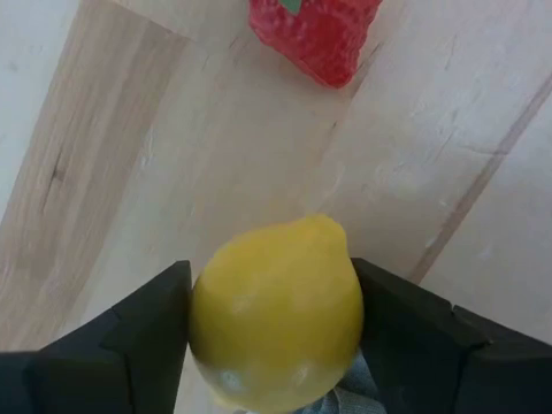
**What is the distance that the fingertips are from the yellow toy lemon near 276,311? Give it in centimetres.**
2.8

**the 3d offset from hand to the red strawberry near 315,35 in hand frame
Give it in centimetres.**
0.9 right, 6.3 up, 0.1 forward

